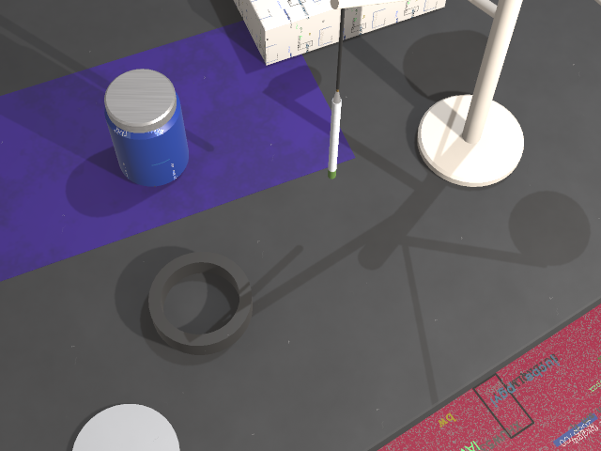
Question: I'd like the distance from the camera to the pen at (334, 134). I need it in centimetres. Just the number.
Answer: 84.6

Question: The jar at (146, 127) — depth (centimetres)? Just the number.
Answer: 91.5

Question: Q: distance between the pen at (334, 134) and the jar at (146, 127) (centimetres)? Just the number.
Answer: 19.0

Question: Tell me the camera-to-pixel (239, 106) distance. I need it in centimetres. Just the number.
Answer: 106.0

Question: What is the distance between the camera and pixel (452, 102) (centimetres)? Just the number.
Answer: 104.8

